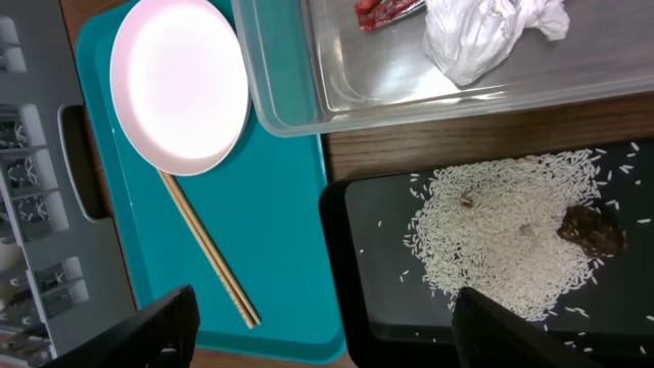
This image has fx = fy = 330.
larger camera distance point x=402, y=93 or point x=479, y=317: Point x=402, y=93
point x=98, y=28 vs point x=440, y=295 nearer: Point x=440, y=295
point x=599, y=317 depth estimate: 257 millimetres
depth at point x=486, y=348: 77 millimetres
